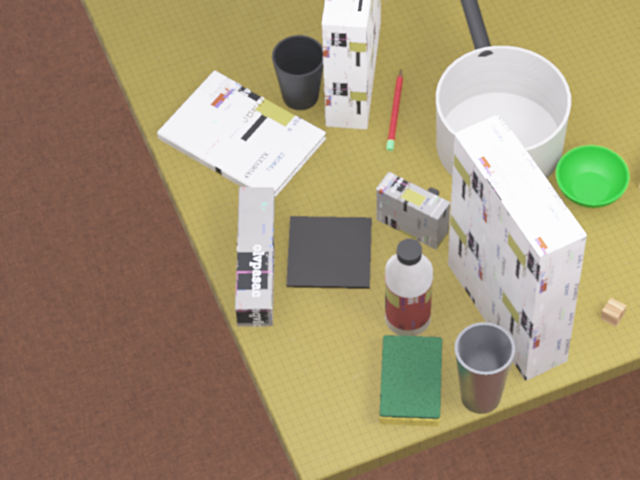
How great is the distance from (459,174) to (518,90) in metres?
0.354

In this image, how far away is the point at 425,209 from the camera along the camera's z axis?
8.244 ft

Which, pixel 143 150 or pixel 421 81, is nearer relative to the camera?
pixel 421 81

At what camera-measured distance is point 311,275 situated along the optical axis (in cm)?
254.0

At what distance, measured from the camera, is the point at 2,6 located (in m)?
3.739

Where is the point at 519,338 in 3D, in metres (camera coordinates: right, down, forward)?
(0.236, 0.117, 2.408)

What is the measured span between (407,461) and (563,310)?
90.0cm

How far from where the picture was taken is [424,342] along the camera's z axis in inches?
96.86

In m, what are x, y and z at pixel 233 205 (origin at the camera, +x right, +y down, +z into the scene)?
(-0.111, -0.044, 2.608)

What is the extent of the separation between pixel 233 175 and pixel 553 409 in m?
0.869

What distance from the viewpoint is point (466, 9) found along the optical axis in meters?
2.645

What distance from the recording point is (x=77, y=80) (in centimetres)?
363.9

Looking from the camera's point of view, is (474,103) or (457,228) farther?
(474,103)

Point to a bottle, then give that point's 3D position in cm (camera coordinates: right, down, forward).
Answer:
(408, 290), at (10.5, 6.0, 240.5)

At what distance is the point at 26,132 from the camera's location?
3.578 metres

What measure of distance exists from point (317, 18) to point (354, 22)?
284 mm

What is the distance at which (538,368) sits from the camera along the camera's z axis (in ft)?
8.022

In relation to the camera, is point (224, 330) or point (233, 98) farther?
point (224, 330)
